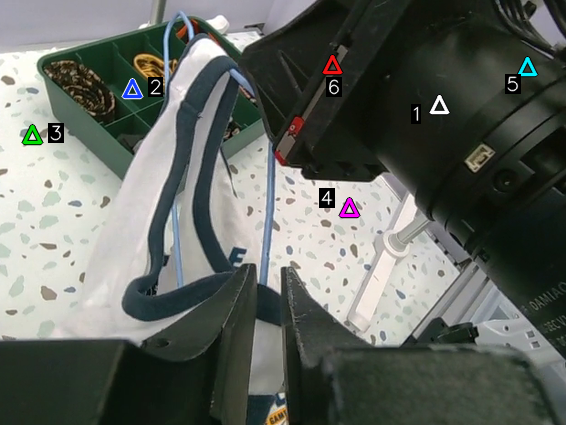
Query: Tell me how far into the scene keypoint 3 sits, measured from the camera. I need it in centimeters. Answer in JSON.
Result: {"answer_cm": 48.8}
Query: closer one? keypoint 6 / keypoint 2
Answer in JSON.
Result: {"answer": "keypoint 6"}
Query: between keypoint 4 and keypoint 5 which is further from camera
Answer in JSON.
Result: {"answer": "keypoint 4"}
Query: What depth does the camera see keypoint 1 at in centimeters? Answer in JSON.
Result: {"answer_cm": 10.3}
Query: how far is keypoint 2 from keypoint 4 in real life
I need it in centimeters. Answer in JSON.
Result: {"answer_cm": 41.8}
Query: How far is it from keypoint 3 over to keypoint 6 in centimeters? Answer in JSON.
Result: {"answer_cm": 51.6}
